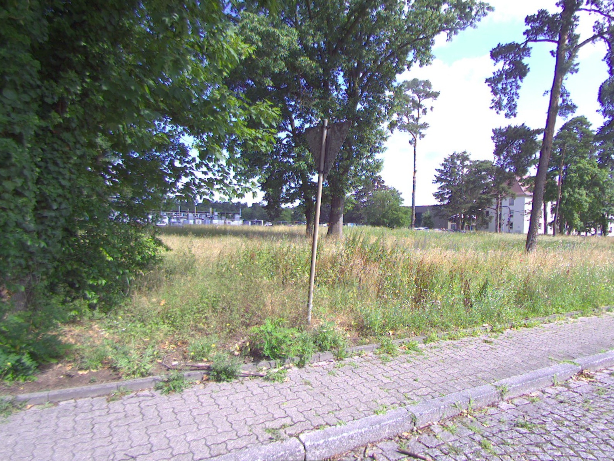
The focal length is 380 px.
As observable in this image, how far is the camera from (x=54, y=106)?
4296 millimetres

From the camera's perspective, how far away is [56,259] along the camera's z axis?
17.2ft

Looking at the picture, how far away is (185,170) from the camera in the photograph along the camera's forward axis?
7.40 meters

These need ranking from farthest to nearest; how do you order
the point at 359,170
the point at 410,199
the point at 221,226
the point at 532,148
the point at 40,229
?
the point at 410,199, the point at 221,226, the point at 359,170, the point at 532,148, the point at 40,229

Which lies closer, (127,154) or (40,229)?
(40,229)

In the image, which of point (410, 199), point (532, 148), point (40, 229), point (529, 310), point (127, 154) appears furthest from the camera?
point (410, 199)

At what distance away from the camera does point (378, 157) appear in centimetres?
3025

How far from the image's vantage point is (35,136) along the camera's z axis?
13.7 ft

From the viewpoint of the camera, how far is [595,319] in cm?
622

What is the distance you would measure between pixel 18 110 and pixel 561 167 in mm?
78484

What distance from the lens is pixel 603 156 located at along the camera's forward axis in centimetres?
6917

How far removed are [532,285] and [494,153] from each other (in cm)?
1502

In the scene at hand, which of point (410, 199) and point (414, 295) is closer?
point (414, 295)

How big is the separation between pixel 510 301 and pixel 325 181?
73.8 ft

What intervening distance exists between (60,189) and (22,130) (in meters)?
0.86

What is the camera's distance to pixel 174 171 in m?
7.29

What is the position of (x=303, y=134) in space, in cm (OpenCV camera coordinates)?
(-5, -126, 519)

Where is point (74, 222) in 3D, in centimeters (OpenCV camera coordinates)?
(-354, -11, 589)

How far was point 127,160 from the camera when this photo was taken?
6.85 meters

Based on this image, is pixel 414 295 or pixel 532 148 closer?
pixel 414 295

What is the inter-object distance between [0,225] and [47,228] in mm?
600

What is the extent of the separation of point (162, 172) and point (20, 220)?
11.0 feet

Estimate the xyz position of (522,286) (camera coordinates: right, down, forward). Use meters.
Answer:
(4.18, 1.05, 7.18)
